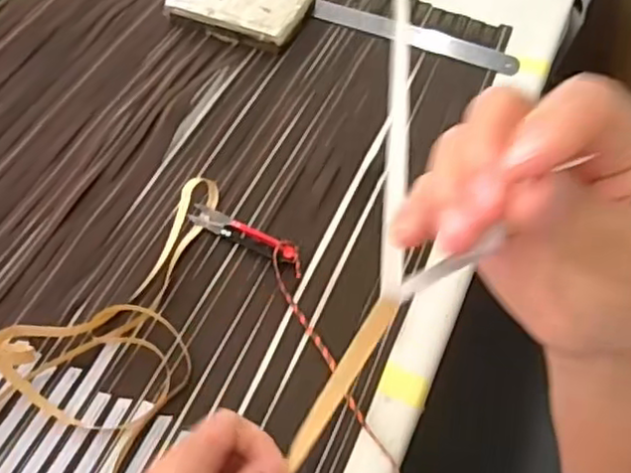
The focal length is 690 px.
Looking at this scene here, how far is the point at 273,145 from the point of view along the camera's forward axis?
2.203 ft

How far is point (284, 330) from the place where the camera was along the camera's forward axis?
54.4 cm

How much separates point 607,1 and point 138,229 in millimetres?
1433

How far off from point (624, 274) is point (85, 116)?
57.6 centimetres

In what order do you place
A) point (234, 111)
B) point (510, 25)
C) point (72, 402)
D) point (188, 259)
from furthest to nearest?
point (510, 25)
point (234, 111)
point (188, 259)
point (72, 402)

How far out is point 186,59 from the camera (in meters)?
0.726

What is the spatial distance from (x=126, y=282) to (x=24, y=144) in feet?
0.634

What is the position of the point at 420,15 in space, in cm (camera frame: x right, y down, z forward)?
(12.0, -25.2, 78.8)

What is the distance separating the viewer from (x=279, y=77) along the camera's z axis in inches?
28.42

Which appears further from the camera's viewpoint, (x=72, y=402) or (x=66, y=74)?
(x=66, y=74)

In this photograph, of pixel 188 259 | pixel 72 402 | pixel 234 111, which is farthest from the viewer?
pixel 234 111

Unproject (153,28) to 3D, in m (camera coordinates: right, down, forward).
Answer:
(-0.179, -0.230, 0.758)

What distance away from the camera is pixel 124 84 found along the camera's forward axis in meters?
0.703

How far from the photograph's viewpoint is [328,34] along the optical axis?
762mm

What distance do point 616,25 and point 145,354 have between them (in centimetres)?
150.6

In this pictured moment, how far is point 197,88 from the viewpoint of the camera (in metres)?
0.700

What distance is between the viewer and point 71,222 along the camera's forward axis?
605 millimetres

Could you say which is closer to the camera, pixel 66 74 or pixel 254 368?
pixel 254 368

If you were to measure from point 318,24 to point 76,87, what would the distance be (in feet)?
0.893

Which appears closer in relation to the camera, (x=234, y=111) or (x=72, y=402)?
(x=72, y=402)

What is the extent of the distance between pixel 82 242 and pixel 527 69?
48.9 centimetres

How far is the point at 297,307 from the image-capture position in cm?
55.3

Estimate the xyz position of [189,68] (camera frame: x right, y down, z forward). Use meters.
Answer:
(-0.132, -0.176, 0.717)
